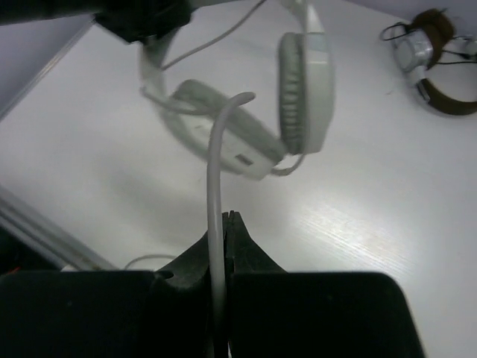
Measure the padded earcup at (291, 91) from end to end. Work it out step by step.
True size ≈ 11.7 cm
Edge pixels: (291, 33), (292, 153)
Size in pixels = √((292 − 291)² + (153 − 33)²) = 120 px
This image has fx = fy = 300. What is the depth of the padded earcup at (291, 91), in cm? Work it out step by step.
Distance = focal length × true size ÷ size in pixels = 300 × 11.7 ÷ 120 = 29.2 cm
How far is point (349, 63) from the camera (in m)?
0.570
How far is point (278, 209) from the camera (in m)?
0.477
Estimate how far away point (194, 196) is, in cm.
49.7
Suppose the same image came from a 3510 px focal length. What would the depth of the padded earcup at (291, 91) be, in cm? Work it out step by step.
Distance = focal length × true size ÷ size in pixels = 3510 × 11.7 ÷ 120 = 342.2 cm
